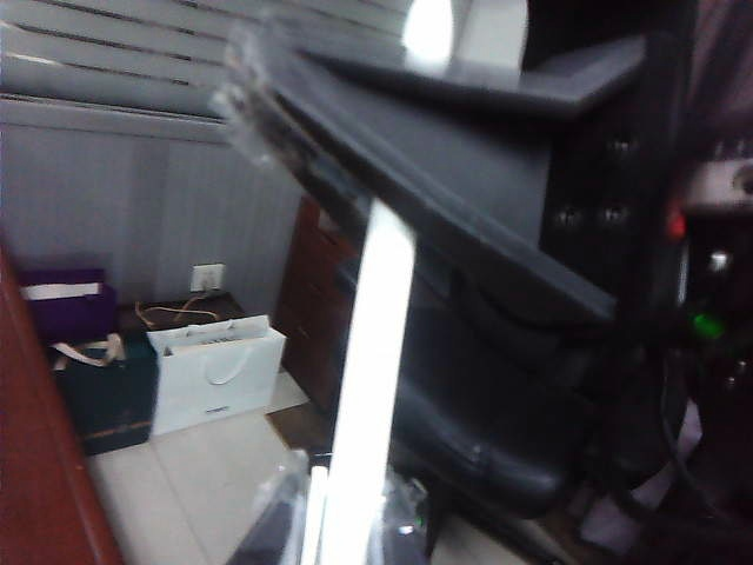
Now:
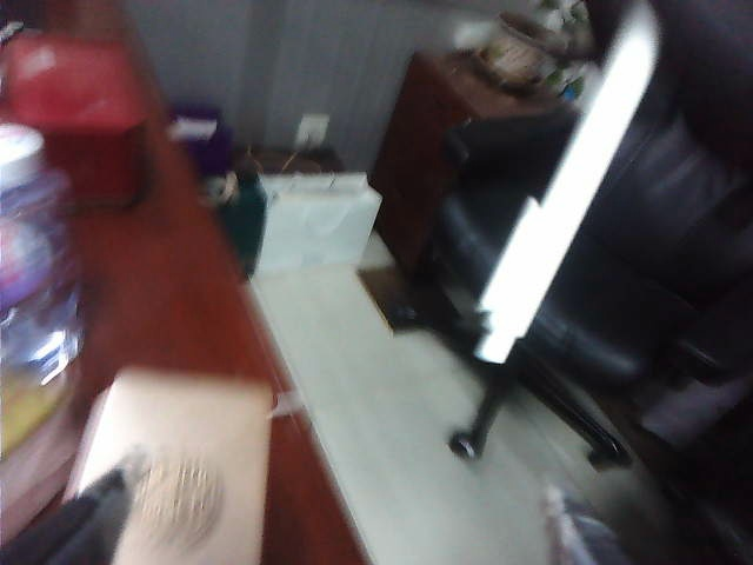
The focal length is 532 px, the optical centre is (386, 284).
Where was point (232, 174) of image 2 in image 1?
[114, 336]
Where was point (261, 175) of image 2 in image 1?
[150, 332]
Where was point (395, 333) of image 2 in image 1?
hidden
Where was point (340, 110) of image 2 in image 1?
[235, 255]
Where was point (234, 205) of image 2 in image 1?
[120, 366]
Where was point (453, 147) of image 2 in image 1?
[344, 282]
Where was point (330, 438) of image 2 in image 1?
out of view
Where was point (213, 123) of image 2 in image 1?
[94, 286]
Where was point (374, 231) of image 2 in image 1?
[282, 369]
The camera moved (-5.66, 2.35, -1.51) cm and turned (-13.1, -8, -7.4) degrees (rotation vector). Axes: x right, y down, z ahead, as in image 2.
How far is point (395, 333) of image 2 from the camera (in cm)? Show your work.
In image 1: hidden, so can't triangulate
Estimated depth: about 155.6 cm
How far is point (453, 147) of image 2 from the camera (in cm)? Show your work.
In image 1: (344, 282)
Lens distortion: small
Corrected for the turn = (344, 282) rotated by (13.1, 8, 7.4) degrees = (427, 158)
Shift in x = 427 - 453 = -26 px
Pixels from centre = 427 - 386 = 41 px
Depth = (focal length * move right - pixels from centre * move ahead) / shift = (532 * (-5.66) - 41 * (-1.51)) / (-26) = (-3011.12 - (-61.91)) / (-26) = -2949.21 / (-26) = 113.4 cm
